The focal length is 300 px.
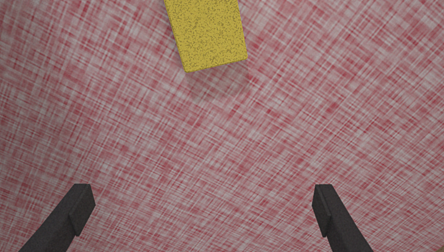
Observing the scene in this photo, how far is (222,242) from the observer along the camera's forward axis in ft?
1.608

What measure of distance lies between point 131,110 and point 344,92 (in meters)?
0.263

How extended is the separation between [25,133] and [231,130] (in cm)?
26.2

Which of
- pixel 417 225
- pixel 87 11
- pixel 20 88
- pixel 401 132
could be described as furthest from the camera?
pixel 417 225

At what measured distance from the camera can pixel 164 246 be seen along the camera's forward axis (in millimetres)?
491

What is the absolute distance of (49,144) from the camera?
39.7cm

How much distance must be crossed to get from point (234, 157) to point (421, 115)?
24.9 cm

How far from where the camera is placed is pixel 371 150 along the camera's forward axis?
0.416 metres

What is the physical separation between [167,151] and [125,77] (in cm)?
11.1

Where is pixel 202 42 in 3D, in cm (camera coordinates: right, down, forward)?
(-2.0, -8.6, 31.6)

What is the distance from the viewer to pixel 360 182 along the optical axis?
17.36 inches

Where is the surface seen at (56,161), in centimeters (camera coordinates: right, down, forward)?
(-22.2, 4.7, 40.9)

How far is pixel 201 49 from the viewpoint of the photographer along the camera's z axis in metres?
0.319

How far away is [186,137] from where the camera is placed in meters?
0.399

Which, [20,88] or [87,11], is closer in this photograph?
[87,11]

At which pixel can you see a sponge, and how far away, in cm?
(207, 32), 31.2 cm

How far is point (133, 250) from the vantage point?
0.493 meters

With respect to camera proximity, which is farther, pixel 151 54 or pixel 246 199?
pixel 246 199
